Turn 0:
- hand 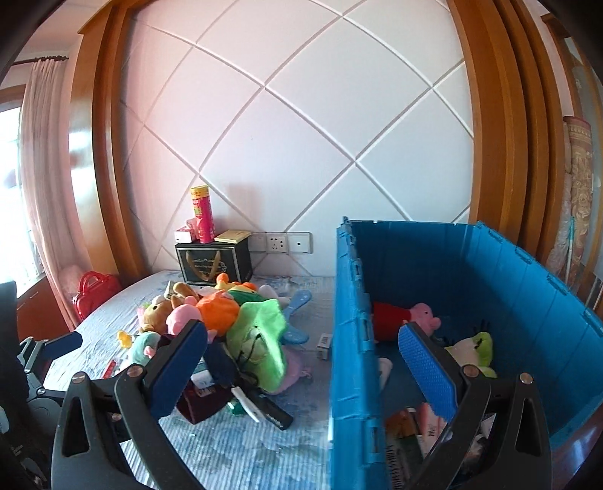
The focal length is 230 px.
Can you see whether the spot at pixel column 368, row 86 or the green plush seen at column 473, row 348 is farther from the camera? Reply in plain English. Of the spot at pixel column 368, row 86 and the green plush seen at column 473, row 348, the one farther from the camera is the spot at pixel column 368, row 86.
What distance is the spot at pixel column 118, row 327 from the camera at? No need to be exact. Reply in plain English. In this image, the depth of the spot at pixel column 118, row 327 is roughly 61 cm.
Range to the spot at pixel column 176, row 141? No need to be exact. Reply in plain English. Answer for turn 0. The distance from the camera to the spot at pixel column 176, row 141 is 77 cm.
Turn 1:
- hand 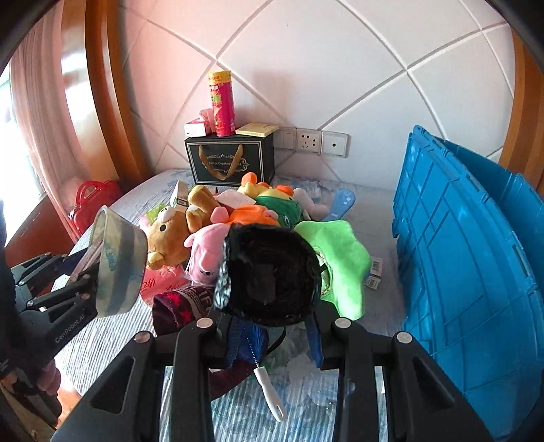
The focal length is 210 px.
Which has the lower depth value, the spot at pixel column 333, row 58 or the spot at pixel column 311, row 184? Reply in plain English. Weighing the spot at pixel column 333, row 58 against the spot at pixel column 311, row 184 for camera distance, the nearer is the spot at pixel column 333, row 58.
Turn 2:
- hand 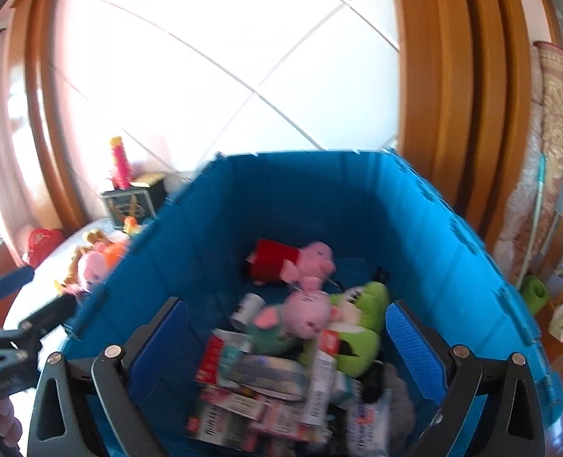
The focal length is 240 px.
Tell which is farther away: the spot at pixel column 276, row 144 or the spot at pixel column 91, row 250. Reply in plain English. Between the spot at pixel column 276, row 144 and the spot at pixel column 91, row 250, the more distant from the lens is the spot at pixel column 276, row 144.
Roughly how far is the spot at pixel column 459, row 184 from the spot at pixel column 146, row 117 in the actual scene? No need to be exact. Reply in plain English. distance from the spot at pixel column 459, row 184 to the spot at pixel column 146, row 117 is roughly 110 cm
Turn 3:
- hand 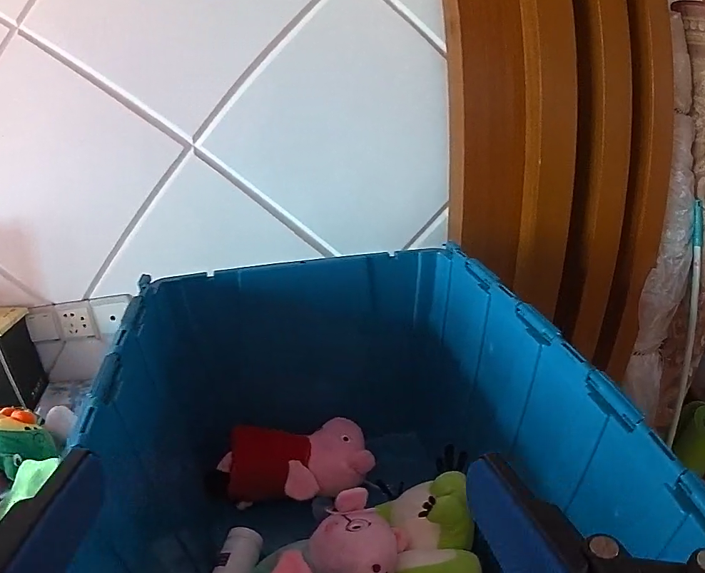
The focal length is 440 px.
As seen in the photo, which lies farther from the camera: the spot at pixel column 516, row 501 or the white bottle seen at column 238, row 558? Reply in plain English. Out of the spot at pixel column 516, row 501 and the white bottle seen at column 238, row 558, the one further from the camera is the white bottle seen at column 238, row 558.
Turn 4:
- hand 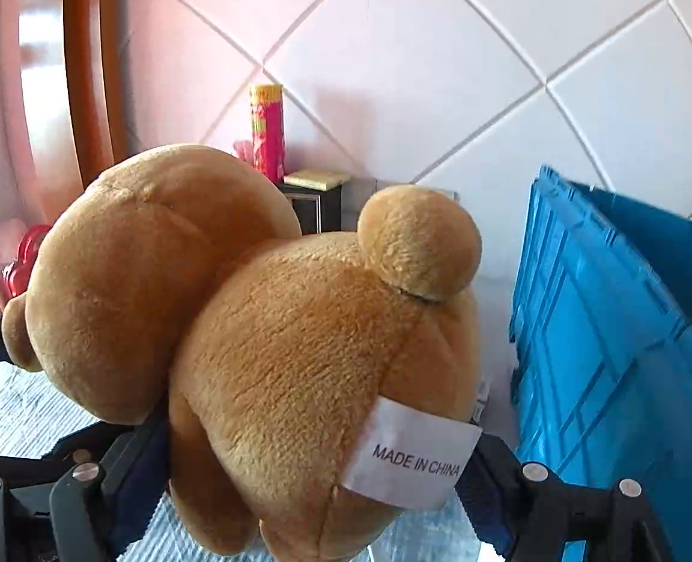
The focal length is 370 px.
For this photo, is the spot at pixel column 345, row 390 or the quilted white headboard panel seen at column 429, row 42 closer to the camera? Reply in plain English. Looking at the spot at pixel column 345, row 390 and the quilted white headboard panel seen at column 429, row 42, the camera sits closer to the spot at pixel column 345, row 390.
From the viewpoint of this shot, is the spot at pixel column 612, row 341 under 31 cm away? yes
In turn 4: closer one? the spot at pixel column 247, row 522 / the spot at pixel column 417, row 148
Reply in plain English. Of the spot at pixel column 247, row 522 and the spot at pixel column 417, row 148, the shallower in depth is the spot at pixel column 247, row 522.
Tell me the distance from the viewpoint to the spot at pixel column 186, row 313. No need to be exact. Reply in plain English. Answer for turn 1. The camera is separated from the spot at pixel column 186, row 313 by 28 cm.
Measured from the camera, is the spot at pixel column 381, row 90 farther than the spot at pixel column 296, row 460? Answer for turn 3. yes
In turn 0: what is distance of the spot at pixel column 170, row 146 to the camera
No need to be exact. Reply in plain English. Along the camera's viewing axis, the spot at pixel column 170, row 146 is 78 cm out.
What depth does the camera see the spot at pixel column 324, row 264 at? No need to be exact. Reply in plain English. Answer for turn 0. The estimated depth of the spot at pixel column 324, row 264 from the camera is 89 cm.
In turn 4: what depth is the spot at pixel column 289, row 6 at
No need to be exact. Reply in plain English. As far as I can tell, the spot at pixel column 289, row 6 is 62 cm from the camera.
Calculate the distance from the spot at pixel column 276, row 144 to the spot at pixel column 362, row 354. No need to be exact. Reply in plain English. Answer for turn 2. The estimated distance from the spot at pixel column 362, row 354 to the spot at pixel column 276, row 144 is 66 cm.
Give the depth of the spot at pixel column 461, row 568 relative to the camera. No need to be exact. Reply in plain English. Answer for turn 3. Looking through the camera, the spot at pixel column 461, row 568 is about 34 cm away.
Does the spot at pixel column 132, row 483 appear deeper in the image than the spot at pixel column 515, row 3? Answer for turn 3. no
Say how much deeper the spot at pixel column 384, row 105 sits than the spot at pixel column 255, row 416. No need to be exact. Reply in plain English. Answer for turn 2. Relative to the spot at pixel column 255, row 416, the spot at pixel column 384, row 105 is further back by 39 cm.
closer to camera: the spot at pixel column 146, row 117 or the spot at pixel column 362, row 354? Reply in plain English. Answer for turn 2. Of the spot at pixel column 146, row 117 and the spot at pixel column 362, row 354, nearest the camera position is the spot at pixel column 362, row 354.
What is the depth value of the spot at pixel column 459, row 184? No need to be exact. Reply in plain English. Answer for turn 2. The camera is separated from the spot at pixel column 459, row 184 by 59 cm.
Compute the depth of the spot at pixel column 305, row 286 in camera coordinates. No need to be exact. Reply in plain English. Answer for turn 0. The picture puts the spot at pixel column 305, row 286 at a depth of 84 cm.
